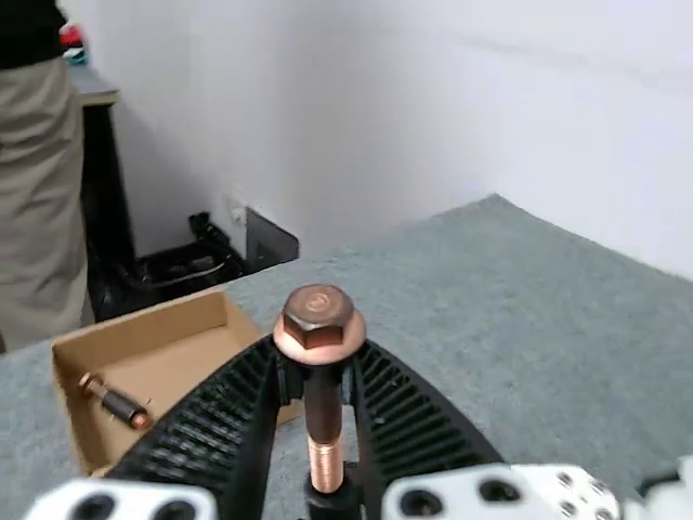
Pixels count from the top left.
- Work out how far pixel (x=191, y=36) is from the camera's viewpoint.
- approximately 1317 millimetres
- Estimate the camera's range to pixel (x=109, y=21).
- approximately 1418 millimetres
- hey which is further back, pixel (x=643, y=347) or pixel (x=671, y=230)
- pixel (x=671, y=230)
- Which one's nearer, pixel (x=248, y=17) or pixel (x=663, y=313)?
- pixel (x=663, y=313)
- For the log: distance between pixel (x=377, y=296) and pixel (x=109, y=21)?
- approximately 1325 millimetres
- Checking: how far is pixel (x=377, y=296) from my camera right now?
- approximately 540 millimetres
